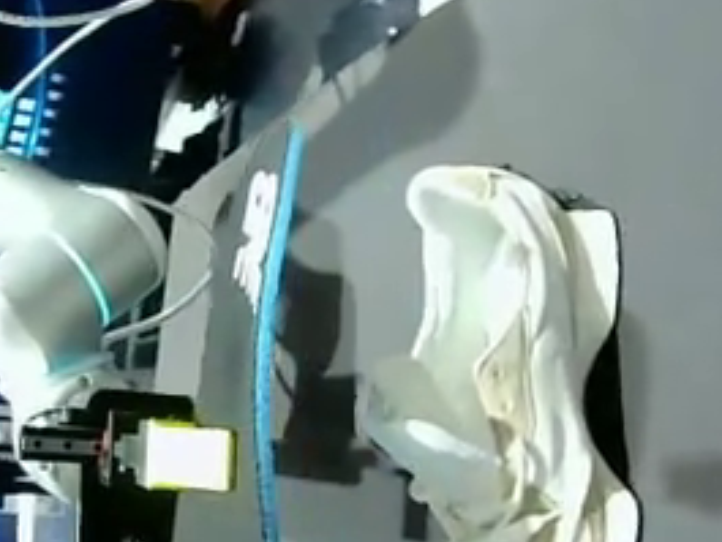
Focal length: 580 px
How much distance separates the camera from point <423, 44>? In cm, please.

Close to 52.9 cm.

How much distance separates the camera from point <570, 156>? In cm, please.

Close to 37.1 cm.

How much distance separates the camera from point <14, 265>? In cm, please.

Close to 38.4 cm.

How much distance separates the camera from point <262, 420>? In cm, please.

Close to 17.8 cm.

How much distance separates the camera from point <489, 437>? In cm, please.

Close to 25.0 cm.

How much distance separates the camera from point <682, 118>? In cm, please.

Close to 30.5 cm.

